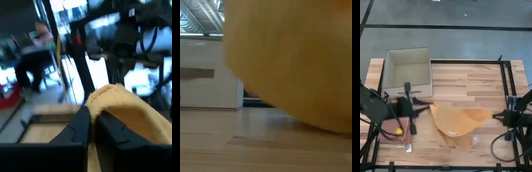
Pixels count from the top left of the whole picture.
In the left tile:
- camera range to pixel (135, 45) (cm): 38.5
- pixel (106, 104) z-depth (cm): 10.1
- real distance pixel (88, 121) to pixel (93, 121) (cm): 1.0
